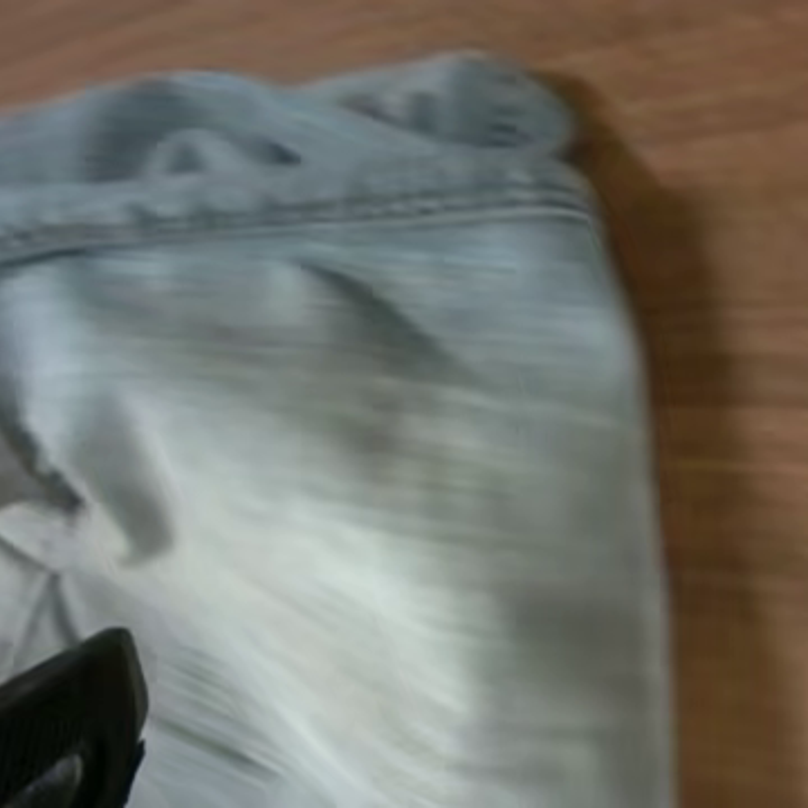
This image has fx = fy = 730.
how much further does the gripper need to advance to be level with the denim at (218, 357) 7.0 centimetres
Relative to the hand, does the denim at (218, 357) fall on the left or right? left
